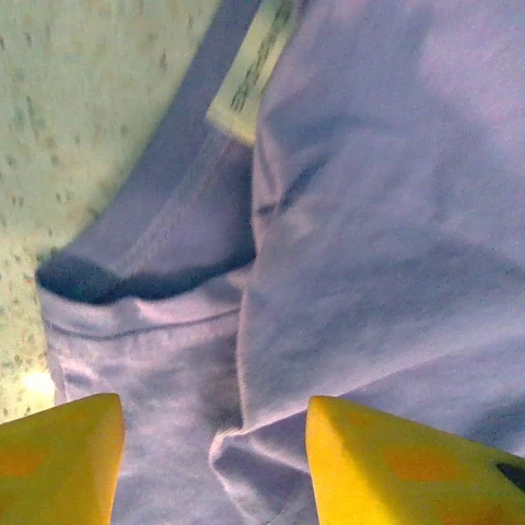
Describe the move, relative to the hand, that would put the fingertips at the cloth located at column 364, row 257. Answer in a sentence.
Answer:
Expressed in the hand's own frame, the displacement to the cloth is 5 centimetres right, 2 centimetres up and 5 centimetres forward.
